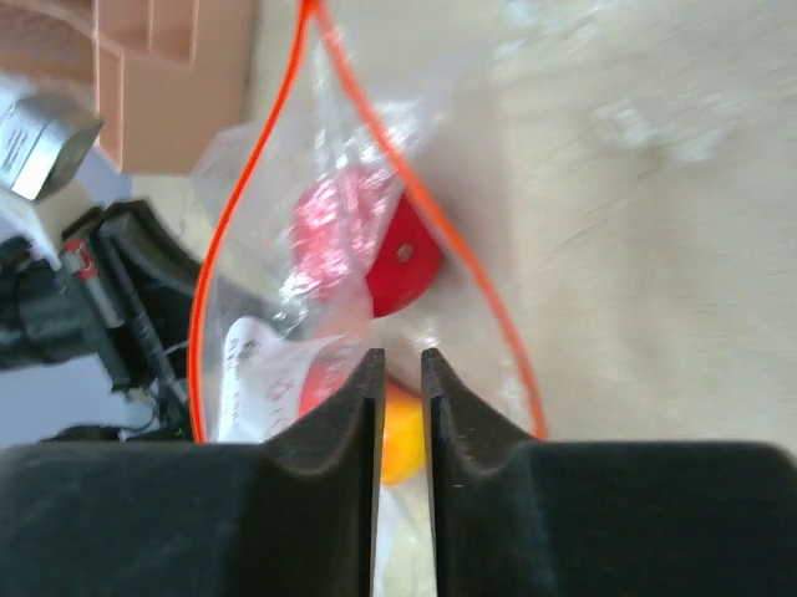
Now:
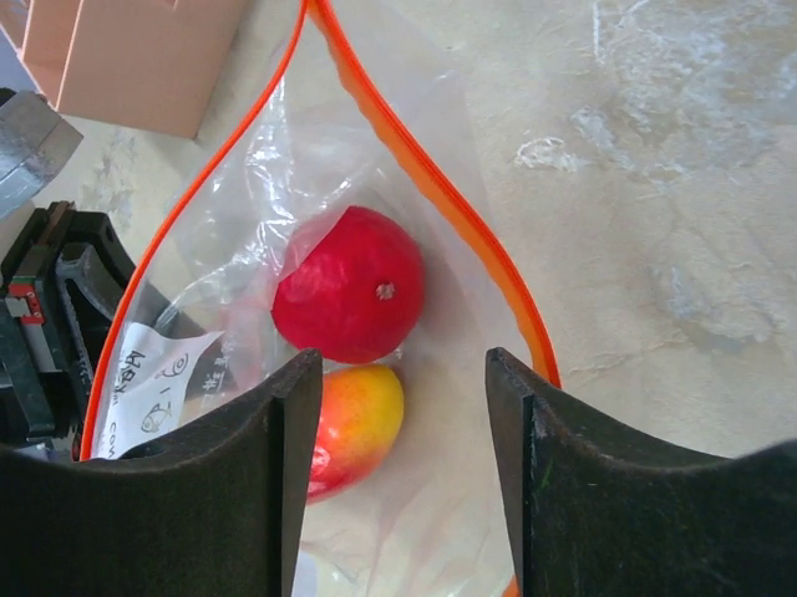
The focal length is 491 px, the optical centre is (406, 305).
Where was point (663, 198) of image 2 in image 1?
[593, 40]
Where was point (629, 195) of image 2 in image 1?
[564, 53]
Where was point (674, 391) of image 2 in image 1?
[658, 221]
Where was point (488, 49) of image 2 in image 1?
out of view
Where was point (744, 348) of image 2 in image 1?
[711, 148]
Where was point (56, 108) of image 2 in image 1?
[119, 167]
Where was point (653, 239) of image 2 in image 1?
[595, 82]
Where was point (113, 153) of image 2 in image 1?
[185, 215]
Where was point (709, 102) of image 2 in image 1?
out of view
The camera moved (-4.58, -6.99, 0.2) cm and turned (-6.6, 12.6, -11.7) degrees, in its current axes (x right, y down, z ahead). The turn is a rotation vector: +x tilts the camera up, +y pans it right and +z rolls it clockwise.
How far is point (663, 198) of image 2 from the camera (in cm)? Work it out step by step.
Same point in image 1: (593, 40)
Lens distortion: small
Corrected for the turn = (593, 40) rotated by (6.6, -12.6, 11.7) degrees = (540, 18)
Shift in y = 18 - 198 = -180 px
Pixels from centre = 18 - 305 = -287 px
Depth = (focal length * move down - pixels from centre * move ahead) / shift = (491 * (-6.99) - (-287) * 0.2) / (-180) = (-3432.09 - (-57.4)) / (-180) = -3374.69 / (-180) = 18.7 cm
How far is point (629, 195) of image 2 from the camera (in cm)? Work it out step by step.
Same point in image 1: (564, 53)
Lens distortion: small
Corrected for the turn = (564, 53) rotated by (6.6, -12.6, 11.7) degrees = (511, 22)
Shift in y = 22 - 195 = -173 px
Pixels from centre = 22 - 305 = -283 px
Depth = (focal length * move down - pixels from centre * move ahead) / shift = (491 * (-6.99) - (-283) * 0.2) / (-173) = (-3432.09 - (-56.6)) / (-173) = -3375.49 / (-173) = 19.5 cm
